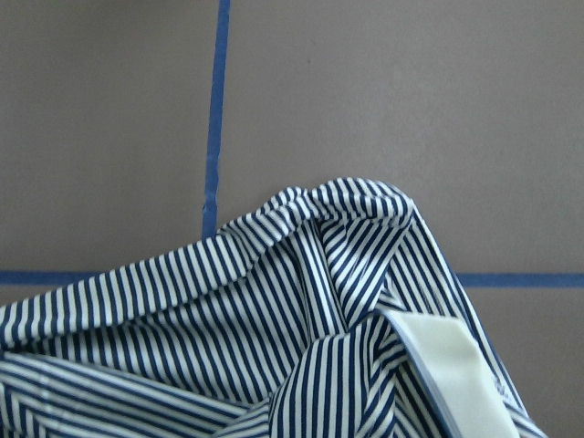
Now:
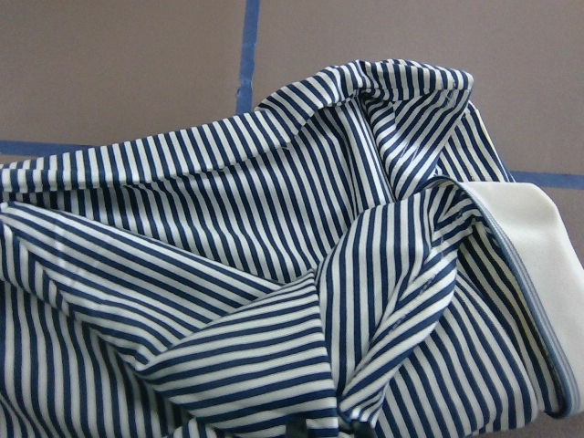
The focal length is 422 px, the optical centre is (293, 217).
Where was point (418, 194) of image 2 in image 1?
[359, 327]
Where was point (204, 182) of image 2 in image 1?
[172, 316]
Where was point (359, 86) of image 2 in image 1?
[308, 217]
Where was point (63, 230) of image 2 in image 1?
[48, 378]
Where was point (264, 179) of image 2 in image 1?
[225, 308]
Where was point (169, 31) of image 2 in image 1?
[139, 146]
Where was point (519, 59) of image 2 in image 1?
[470, 154]
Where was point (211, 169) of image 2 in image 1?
[176, 304]
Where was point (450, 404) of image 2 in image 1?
out of view
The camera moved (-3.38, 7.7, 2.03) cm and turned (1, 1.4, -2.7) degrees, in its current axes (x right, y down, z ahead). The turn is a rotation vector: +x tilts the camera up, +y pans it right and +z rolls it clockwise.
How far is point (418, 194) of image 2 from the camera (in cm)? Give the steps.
Same point in image 1: (359, 327)
Lens distortion: small
Corrected for the turn = (359, 327) rotated by (-1, -1.4, 2.7) degrees = (343, 337)
Shift in y = 337 - 194 = 143 px
Pixels from centre = 337 - 217 = 120 px
Depth = (focal length · move down - pixels from centre · move ahead) / shift = (422 · 7.7 - 120 · 2.03) / 143 = (3249.4 - 243.6) / 143 = 3005.8 / 143 = 21.0 cm
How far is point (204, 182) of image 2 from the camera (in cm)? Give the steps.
Same point in image 1: (172, 316)
Lens distortion: small
Corrected for the turn = (172, 316) rotated by (-1, -1.4, 2.7) degrees = (155, 318)
Shift in y = 318 - 182 = 136 px
Pixels from centre = 318 - 217 = 101 px
Depth = (focal length · move down - pixels from centre · move ahead) / shift = (422 · 7.7 - 101 · 2.03) / 136 = (3249.4 - 205.03) / 136 = 3044.37 / 136 = 22.4 cm
